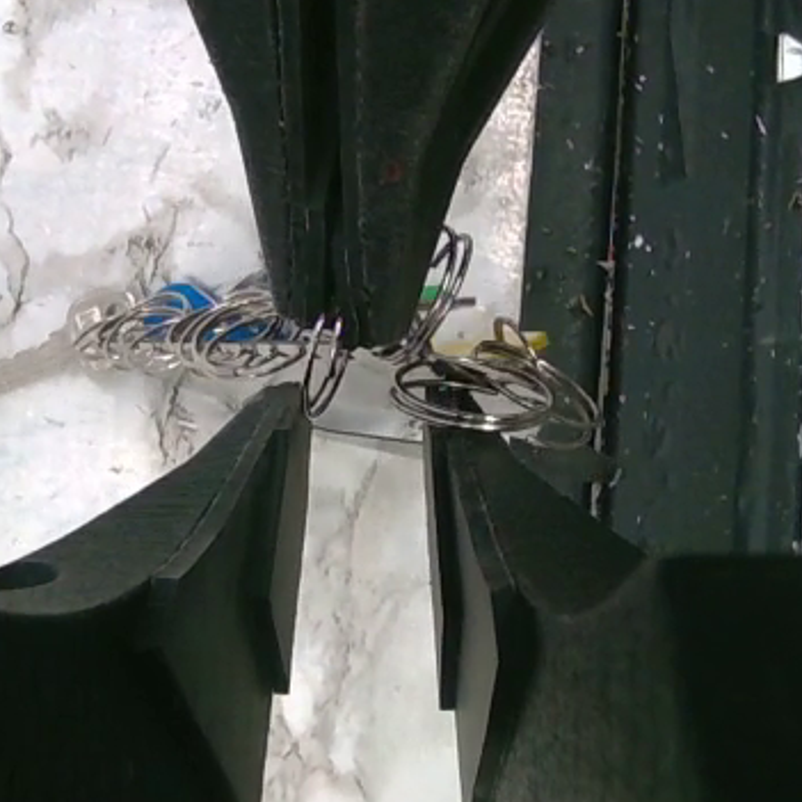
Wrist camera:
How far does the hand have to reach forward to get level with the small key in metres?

0.068 meters along the approach axis.

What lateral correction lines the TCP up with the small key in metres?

Probably 0.099 meters left.

